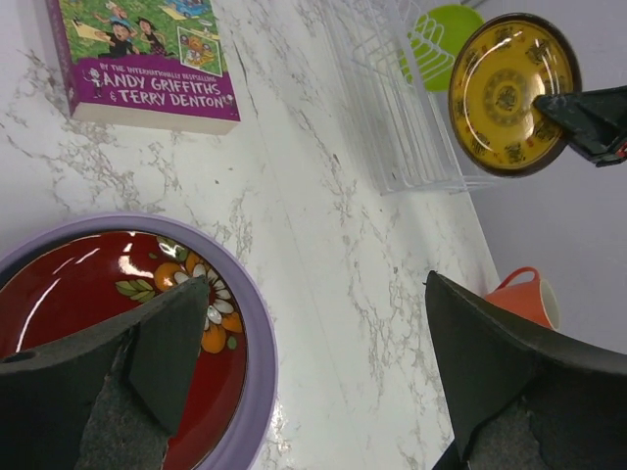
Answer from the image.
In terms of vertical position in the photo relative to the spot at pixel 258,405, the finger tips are further up.
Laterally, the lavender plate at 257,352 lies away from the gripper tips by 0.046 m to the left.
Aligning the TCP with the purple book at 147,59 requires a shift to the left.
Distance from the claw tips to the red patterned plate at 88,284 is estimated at 0.162 m.
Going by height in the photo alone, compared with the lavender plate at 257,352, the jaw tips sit higher.
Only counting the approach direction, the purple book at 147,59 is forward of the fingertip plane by 0.213 m.
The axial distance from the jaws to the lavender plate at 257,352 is 0.040 m.
